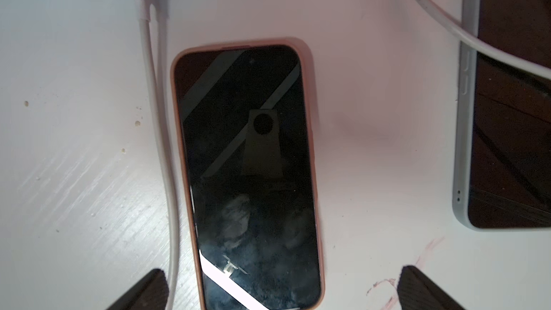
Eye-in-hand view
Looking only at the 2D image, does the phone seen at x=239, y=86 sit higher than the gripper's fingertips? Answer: yes
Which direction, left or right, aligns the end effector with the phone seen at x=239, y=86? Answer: left
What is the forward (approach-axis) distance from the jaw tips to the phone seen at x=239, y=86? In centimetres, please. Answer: 7.1
